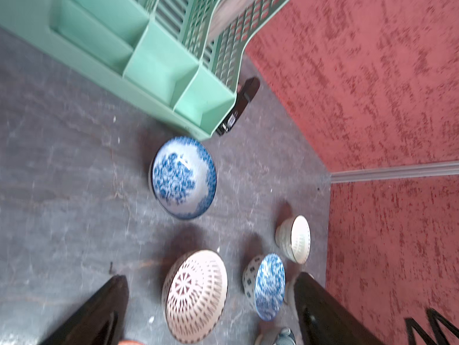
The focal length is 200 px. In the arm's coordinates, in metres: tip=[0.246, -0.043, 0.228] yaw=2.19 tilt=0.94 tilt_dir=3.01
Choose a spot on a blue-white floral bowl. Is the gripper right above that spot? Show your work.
Blue-white floral bowl: pixel (181, 174)
Spot straight below the gripper: (93, 235)
Gap right in the image ≈ 0.125 m
Gap up in the image ≈ 0.084 m
Image right, in the arm's axes = (cos(yaw), sin(yaw)) = (cos(2.19), sin(2.19)) = (-0.580, 0.814)
Image up, in the arm's axes = (-sin(yaw), cos(yaw)) = (-0.814, -0.580)
Move = gap right × image right + gap up × image up = 0.125 × (-0.580, 0.814) + 0.084 × (-0.814, -0.580) = (-0.141, 0.053) m
Target = tip + move = (0.246, -0.043) + (-0.141, 0.053) = (0.105, 0.010) m
Distance to move = √((-0.141)² + 0.053²) = 0.151 m
Lined up (within 0.02 m)? 0.151 ≥ 0.02, so no
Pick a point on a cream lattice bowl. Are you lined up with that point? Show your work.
Cream lattice bowl: pixel (195, 285)
Spot straight below the gripper: (93, 235)
Gap right in the image ≈ 0.155 m
Gap up in the image ≈ -0.089 m
Image right, in the arm's axes = (cos(yaw), sin(yaw)) = (cos(2.19), sin(2.19)) = (-0.580, 0.814)
Image up, in the arm's axes = (-sin(yaw), cos(yaw)) = (-0.814, -0.580)
Move = gap right × image right + gap up × image up = 0.155 × (-0.580, 0.814) + (-0.089) × (-0.814, -0.580) = (-0.017, 0.178) m
Target = tip + move = (0.246, -0.043) + (-0.017, 0.178) = (0.229, 0.135) m
Distance to move = √((-0.017)² + 0.178²) = 0.179 m
Lined up (within 0.02 m)? 0.179 ≥ 0.02, so no
